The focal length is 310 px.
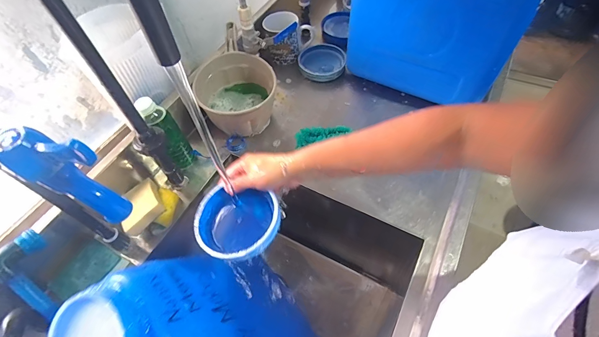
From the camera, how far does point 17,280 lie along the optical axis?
43.8 centimetres

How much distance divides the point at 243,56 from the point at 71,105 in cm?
34.6

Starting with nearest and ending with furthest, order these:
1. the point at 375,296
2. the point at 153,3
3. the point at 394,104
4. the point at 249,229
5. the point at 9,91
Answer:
the point at 153,3, the point at 249,229, the point at 9,91, the point at 394,104, the point at 375,296

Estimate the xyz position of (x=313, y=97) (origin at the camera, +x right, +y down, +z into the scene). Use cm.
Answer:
(3.5, -17.2, 74.7)

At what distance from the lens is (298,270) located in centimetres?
84.8

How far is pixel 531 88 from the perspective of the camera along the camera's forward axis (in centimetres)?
194.3

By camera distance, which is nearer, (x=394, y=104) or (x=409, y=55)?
(x=409, y=55)

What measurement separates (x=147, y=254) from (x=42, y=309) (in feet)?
0.584

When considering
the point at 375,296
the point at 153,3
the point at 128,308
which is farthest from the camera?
the point at 375,296

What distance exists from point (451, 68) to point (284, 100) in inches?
14.35

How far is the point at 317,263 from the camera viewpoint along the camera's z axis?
859mm

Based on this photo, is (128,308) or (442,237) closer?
(128,308)

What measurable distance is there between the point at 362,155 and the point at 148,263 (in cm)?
32.4

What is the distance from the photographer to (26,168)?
0.630 feet

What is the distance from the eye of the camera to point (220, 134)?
688mm

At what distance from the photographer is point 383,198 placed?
58.8 centimetres

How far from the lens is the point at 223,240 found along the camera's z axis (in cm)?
44.2

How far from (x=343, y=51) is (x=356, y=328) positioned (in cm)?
70.1

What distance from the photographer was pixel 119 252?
53.7 centimetres

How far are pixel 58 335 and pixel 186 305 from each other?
0.143 m

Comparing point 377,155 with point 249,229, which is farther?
point 249,229

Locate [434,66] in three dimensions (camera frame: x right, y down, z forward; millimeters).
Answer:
(269, -203, 619)

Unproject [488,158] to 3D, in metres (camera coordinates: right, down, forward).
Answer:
(0.213, -0.012, 0.348)
